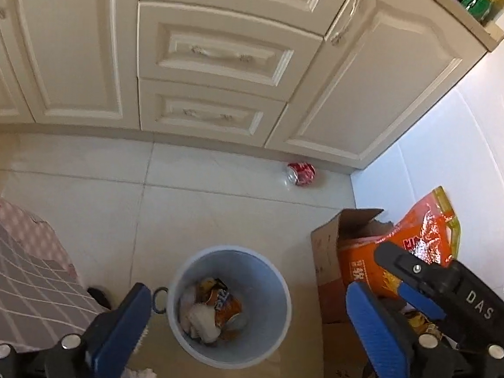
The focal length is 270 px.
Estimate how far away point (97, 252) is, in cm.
70.0
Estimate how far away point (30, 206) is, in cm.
67.7
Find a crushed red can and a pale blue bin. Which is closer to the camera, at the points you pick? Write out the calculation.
Crushed red can: pixel (300, 173), depth ≈ 94.9 cm
Pale blue bin: pixel (281, 314), depth ≈ 53.3 cm
Depths: 53.3 < 94.9
Closer: pale blue bin
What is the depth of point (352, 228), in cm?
86.1
